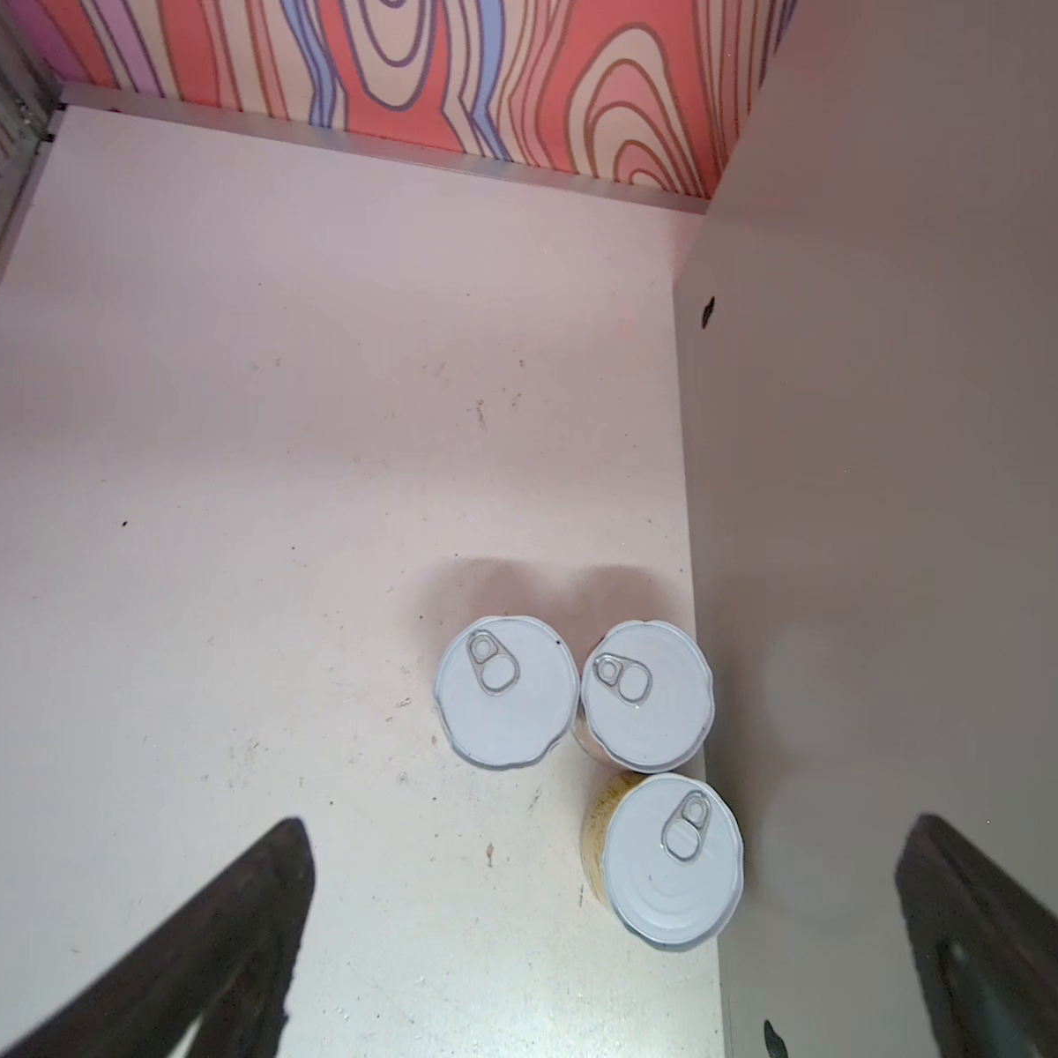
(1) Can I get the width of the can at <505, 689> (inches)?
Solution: 2.9 in
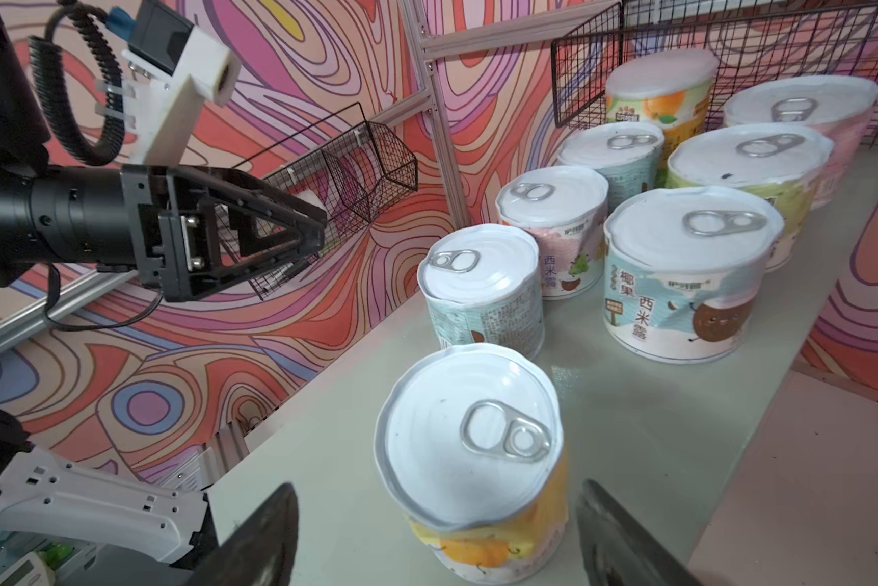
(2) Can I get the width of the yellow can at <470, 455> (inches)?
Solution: 2.6 in
